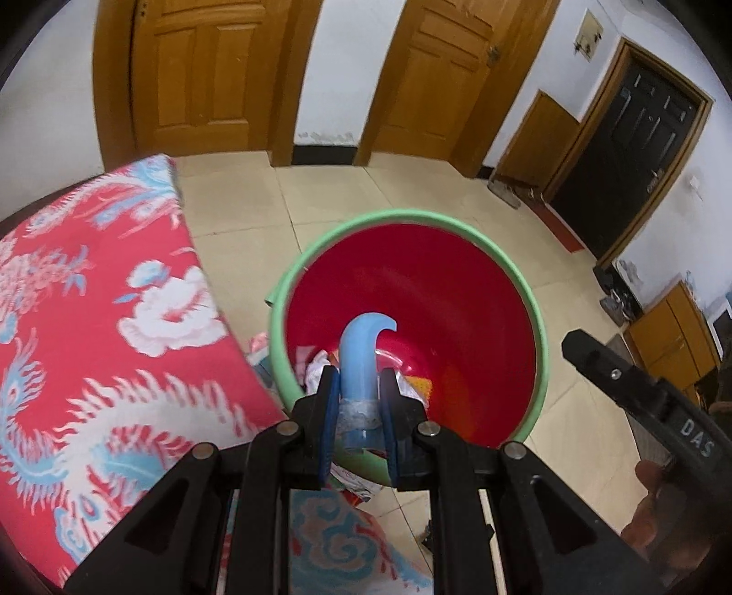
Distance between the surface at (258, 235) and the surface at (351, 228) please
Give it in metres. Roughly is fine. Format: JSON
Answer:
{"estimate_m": 0.82}
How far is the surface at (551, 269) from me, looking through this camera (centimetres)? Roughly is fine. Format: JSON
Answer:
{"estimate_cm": 139}
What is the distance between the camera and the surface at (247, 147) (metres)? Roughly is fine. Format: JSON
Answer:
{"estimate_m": 1.29}
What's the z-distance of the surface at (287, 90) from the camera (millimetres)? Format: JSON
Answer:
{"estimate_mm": 945}
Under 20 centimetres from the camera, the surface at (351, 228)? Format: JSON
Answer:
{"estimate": false}
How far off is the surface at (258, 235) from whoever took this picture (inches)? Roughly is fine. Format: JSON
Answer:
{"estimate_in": 38}
